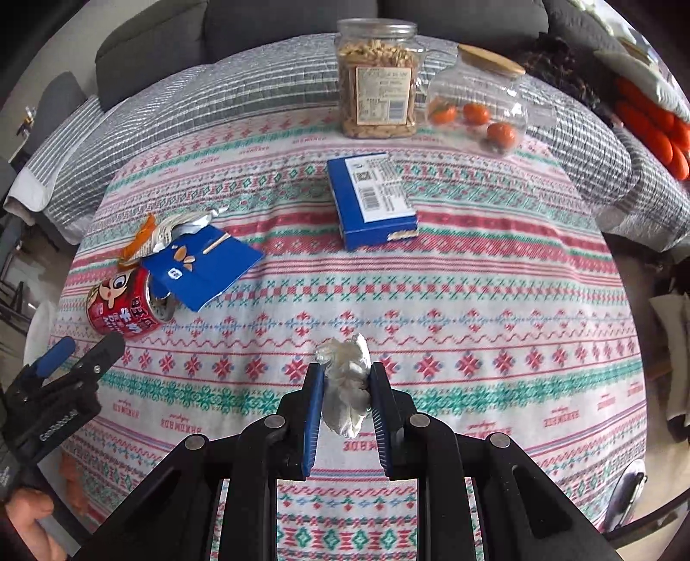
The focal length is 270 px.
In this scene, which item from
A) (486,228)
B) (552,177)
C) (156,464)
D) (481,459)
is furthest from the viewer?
(552,177)

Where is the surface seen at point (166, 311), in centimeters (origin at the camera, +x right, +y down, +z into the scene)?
(-14.7, 0.7, 18.1)

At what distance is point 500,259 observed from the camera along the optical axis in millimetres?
192

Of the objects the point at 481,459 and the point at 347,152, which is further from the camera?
the point at 347,152

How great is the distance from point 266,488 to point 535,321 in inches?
8.08

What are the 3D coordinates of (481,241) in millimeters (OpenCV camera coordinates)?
(113, -52, 200)

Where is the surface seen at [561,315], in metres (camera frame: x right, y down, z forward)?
(0.178, 0.010, 0.168)

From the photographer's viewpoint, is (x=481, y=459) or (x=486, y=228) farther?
(x=486, y=228)

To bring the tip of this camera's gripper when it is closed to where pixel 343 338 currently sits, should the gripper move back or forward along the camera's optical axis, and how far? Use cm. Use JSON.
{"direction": "forward", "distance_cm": 4.4}

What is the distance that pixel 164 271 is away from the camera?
164mm

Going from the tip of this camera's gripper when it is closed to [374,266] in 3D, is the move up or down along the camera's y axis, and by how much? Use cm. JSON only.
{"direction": "up", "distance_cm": 6.4}

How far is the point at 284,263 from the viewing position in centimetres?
19.9

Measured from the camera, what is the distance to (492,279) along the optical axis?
0.185m

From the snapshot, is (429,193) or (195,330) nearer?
(195,330)

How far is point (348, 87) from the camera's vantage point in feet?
0.723

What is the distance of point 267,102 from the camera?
307 mm

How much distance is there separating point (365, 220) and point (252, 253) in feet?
0.288

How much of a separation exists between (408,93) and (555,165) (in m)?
0.255

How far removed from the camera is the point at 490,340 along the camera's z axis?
166 mm

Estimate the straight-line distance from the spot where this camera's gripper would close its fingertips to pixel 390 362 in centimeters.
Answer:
4.4

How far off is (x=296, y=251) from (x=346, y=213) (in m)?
0.049

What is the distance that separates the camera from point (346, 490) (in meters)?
0.131

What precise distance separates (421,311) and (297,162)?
0.202 m

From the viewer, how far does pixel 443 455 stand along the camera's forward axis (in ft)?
0.194

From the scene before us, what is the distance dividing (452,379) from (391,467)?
10.9 cm

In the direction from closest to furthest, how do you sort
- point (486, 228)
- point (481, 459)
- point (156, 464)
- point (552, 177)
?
point (481, 459), point (156, 464), point (486, 228), point (552, 177)

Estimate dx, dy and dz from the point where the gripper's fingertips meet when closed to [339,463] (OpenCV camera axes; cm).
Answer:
(-0.6, 5.9, 1.0)
